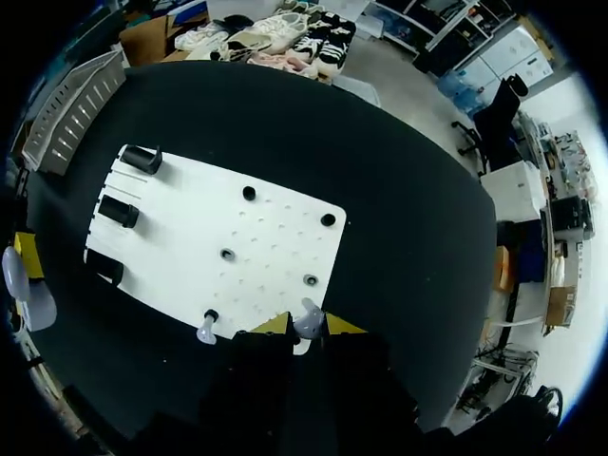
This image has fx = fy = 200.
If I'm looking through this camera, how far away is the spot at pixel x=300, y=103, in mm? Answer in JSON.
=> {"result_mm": 221}
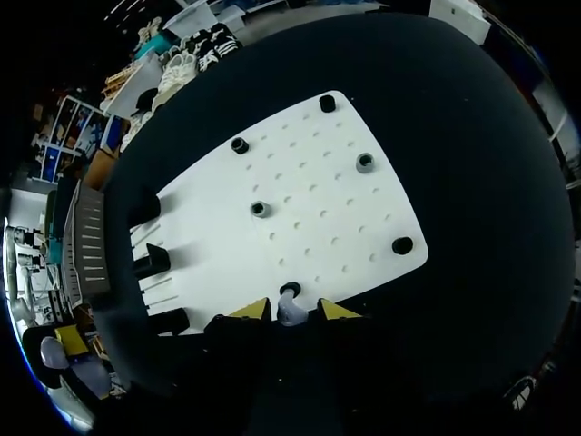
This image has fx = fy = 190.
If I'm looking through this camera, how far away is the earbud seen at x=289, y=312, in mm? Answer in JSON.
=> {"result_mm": 88}
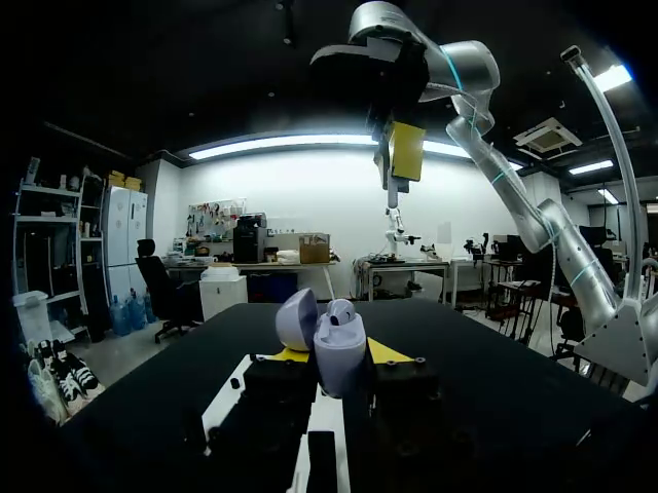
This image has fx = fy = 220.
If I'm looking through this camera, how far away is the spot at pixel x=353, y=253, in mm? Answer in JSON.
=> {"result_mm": 3123}
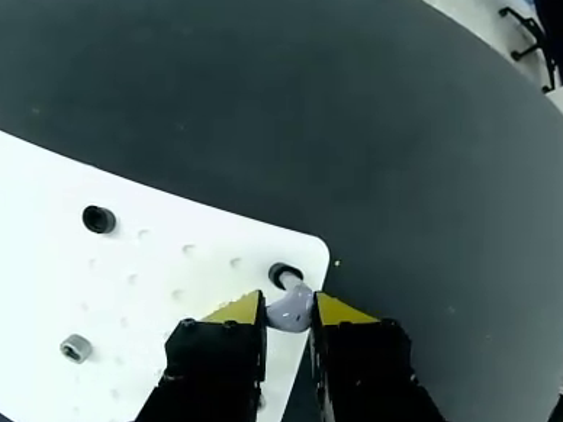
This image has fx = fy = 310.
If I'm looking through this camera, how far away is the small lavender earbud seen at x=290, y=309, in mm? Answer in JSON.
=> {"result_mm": 96}
